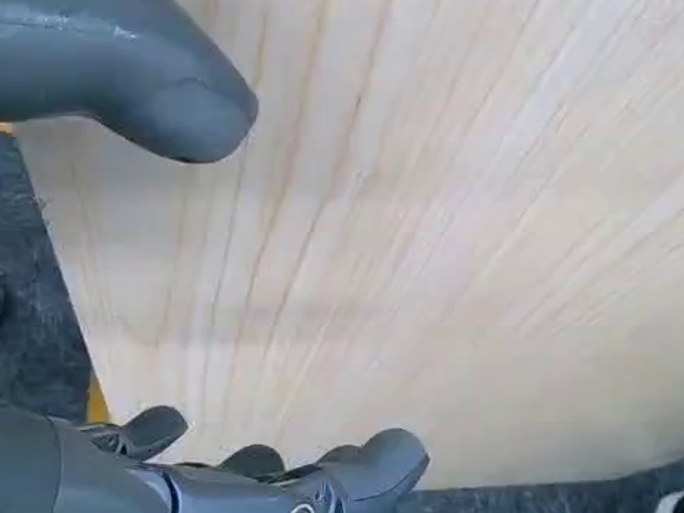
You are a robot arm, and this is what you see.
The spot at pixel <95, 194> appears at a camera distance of 17.8 centimeters.
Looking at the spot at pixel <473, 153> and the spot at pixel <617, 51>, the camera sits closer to the spot at pixel <617, 51>.
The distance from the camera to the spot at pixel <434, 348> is 32.4 centimeters.
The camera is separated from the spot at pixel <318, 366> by 33.0 centimeters.
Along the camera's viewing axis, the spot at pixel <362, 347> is 30.9 centimeters out.
